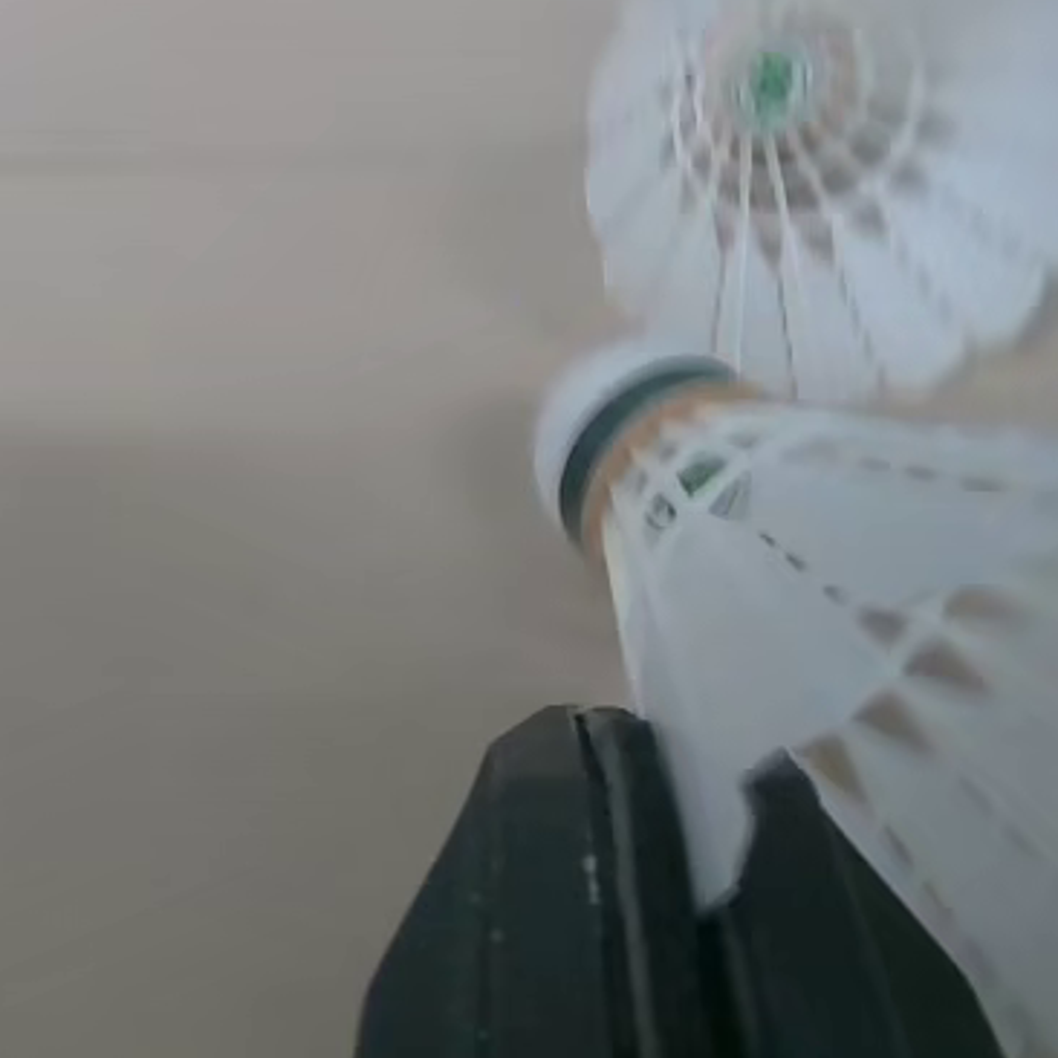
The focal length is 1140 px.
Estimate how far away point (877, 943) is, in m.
0.064
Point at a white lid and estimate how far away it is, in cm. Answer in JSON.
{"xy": [608, 371], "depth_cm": 13.4}
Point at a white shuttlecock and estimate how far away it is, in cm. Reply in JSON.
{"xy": [857, 137], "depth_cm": 16.6}
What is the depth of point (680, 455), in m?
0.119
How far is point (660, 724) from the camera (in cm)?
8.3
